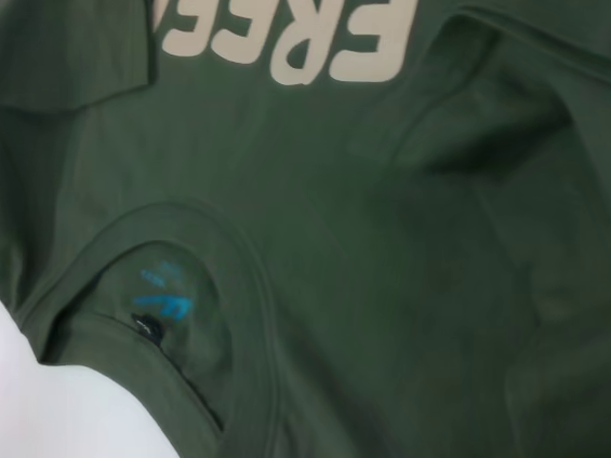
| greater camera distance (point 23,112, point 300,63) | point 23,112 |
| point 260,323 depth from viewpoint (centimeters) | 27.4 |
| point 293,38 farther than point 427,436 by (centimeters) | 7.4 |
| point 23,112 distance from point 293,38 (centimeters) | 20.7 |
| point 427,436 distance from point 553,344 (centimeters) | 5.3 |
